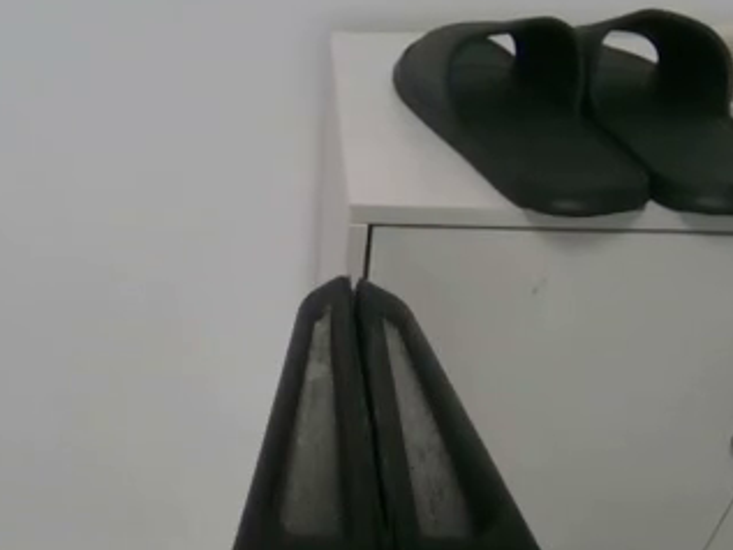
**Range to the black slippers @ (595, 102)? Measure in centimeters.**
38.9

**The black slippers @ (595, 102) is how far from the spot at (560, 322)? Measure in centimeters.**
11.4

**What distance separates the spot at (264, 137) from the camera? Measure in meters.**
0.566

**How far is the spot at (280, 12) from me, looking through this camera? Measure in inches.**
20.7

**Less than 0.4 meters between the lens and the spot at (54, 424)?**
no

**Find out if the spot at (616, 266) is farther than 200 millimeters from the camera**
yes

